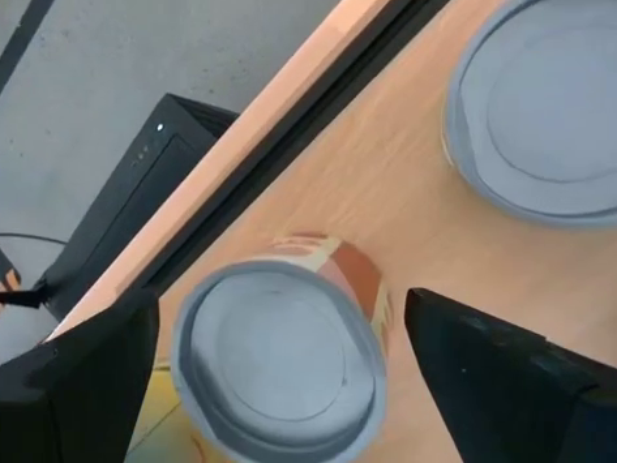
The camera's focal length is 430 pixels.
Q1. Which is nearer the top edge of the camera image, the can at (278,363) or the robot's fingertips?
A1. the robot's fingertips

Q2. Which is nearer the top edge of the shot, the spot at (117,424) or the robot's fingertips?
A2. the robot's fingertips

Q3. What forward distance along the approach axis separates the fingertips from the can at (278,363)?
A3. 1.3 centimetres

